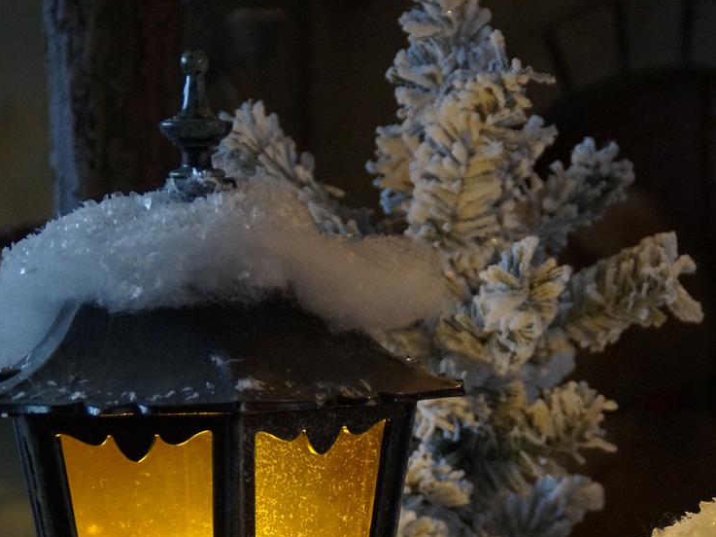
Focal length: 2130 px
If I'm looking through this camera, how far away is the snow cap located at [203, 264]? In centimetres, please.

Close to 91cm.

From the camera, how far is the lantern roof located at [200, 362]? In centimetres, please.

88cm, roughly.

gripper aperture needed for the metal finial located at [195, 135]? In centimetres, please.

About 3cm.

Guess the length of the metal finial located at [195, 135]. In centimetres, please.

I'd guess 7cm.

